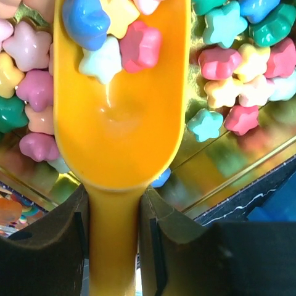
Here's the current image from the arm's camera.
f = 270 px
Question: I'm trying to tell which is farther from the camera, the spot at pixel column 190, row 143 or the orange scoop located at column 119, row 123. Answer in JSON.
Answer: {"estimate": "spot at pixel column 190, row 143"}

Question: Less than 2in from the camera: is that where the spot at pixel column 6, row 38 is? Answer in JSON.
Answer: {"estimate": false}

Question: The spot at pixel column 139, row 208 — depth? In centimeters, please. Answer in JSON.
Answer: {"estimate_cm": 12.0}

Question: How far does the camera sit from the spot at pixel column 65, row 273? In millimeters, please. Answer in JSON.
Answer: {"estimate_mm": 68}

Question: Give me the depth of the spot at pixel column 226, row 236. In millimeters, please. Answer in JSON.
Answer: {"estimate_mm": 37}

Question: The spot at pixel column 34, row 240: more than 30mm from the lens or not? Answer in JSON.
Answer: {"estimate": true}

